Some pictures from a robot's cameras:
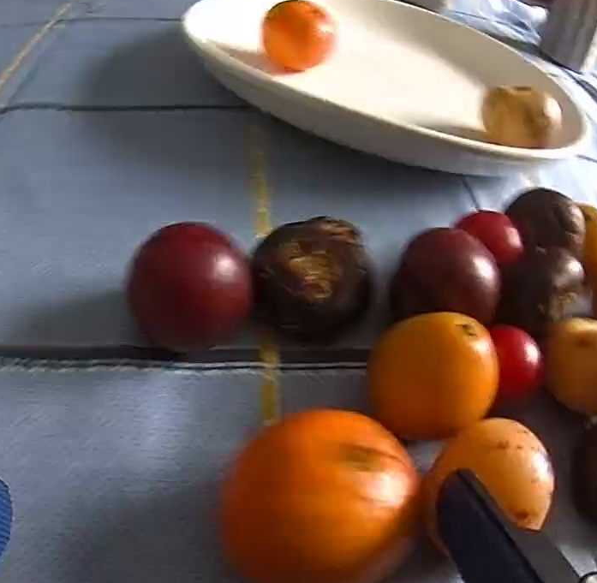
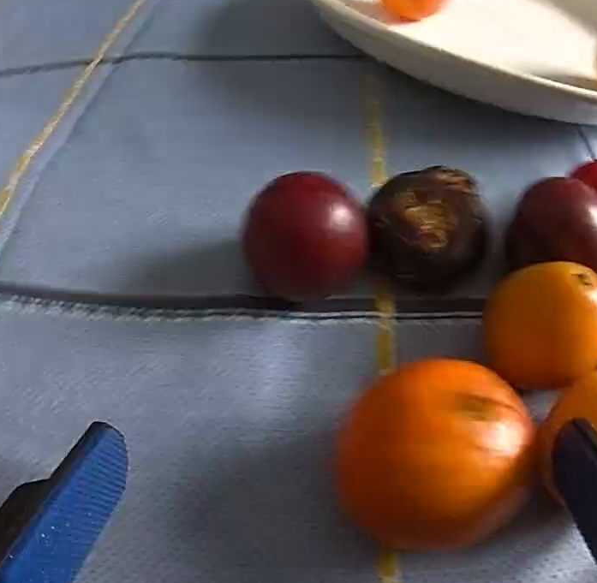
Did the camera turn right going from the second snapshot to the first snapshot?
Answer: Yes.
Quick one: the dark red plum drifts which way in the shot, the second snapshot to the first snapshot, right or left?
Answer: Left.
